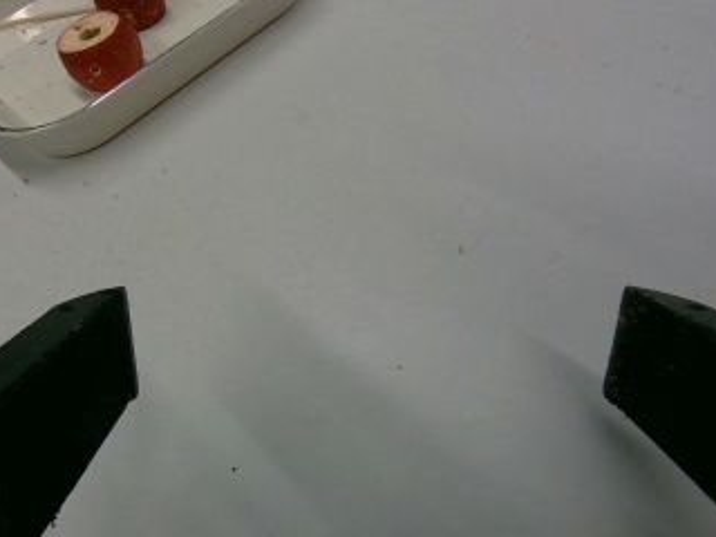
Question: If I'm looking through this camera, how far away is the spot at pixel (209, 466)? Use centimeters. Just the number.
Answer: 10.6

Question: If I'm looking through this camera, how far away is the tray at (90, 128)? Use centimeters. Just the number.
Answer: 16.3

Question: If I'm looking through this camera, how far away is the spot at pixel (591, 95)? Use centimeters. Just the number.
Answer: 15.6

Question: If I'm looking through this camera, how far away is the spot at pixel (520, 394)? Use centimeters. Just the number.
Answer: 10.8

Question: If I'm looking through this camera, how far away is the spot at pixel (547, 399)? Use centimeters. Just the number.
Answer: 10.7

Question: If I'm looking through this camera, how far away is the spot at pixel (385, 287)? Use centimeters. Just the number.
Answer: 12.7

